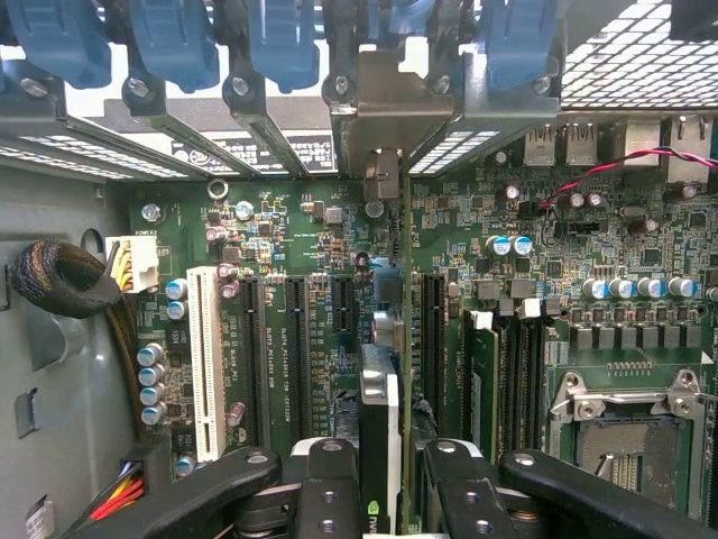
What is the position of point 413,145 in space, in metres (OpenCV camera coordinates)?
(0.015, -0.034, 0.117)

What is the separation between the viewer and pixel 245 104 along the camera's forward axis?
0.090 m

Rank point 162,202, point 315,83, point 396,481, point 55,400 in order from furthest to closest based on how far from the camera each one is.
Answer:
point 162,202, point 55,400, point 396,481, point 315,83

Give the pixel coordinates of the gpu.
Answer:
(379, 394)

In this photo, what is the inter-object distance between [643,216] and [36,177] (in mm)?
247

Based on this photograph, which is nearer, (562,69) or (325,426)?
(562,69)

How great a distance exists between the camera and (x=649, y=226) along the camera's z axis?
19.2cm

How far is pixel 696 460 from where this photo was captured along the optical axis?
0.703 feet

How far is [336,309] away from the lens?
200 millimetres

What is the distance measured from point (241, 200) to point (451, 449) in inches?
5.52

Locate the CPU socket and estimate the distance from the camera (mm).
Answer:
(622, 414), 210 mm

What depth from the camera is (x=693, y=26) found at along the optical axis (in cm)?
7.1

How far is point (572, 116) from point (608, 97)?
0.022 metres

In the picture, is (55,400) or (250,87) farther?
(55,400)

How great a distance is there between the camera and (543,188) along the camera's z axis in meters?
0.199

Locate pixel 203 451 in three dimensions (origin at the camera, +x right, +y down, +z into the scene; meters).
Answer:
(-0.068, 0.078, 0.194)

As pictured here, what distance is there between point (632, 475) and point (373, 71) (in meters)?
0.228

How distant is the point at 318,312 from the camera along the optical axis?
0.204 metres

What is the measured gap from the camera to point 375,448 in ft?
0.427
